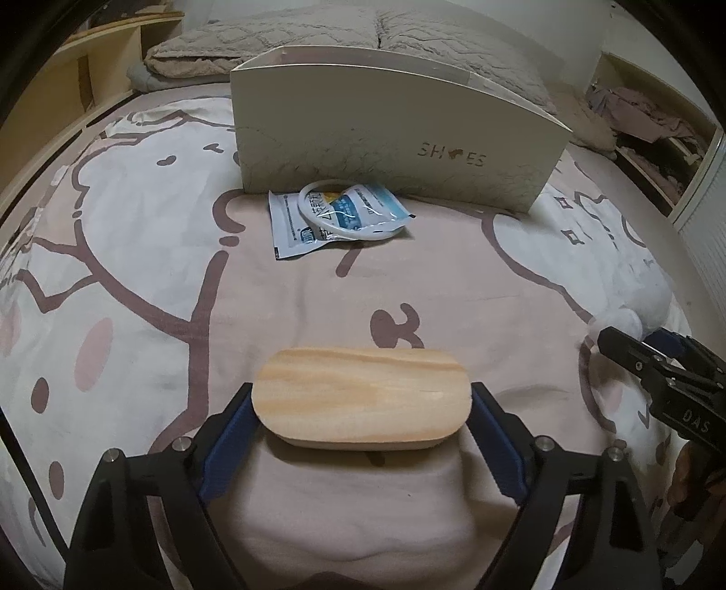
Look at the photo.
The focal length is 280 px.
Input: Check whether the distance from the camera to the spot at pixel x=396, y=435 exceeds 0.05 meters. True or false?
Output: true
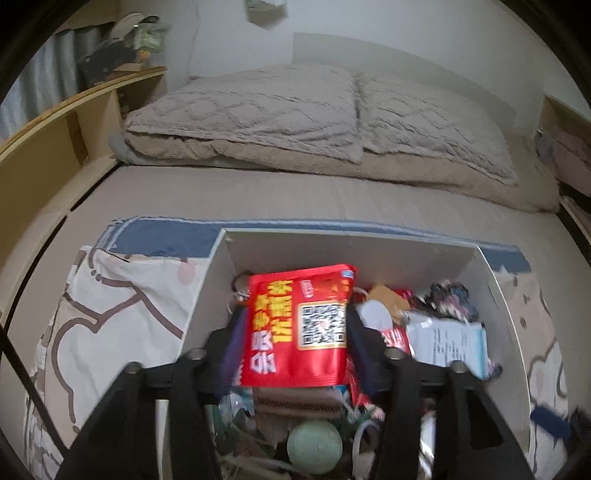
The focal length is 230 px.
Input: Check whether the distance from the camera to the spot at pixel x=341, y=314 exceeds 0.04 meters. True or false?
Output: true
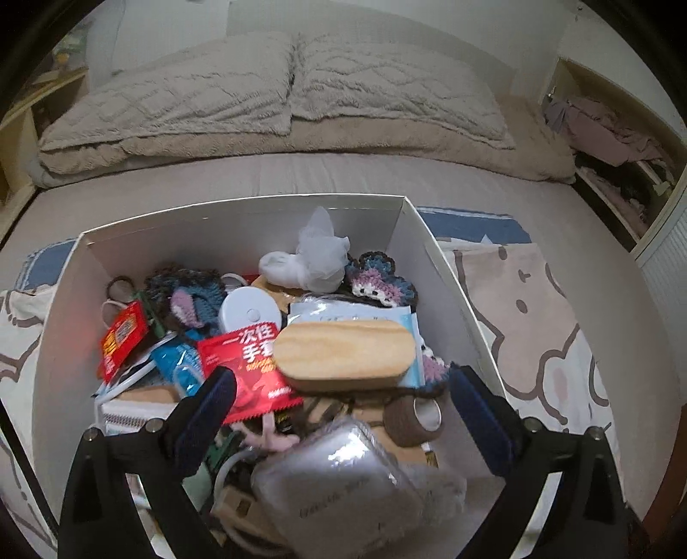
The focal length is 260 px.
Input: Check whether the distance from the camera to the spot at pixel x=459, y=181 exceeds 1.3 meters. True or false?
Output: false
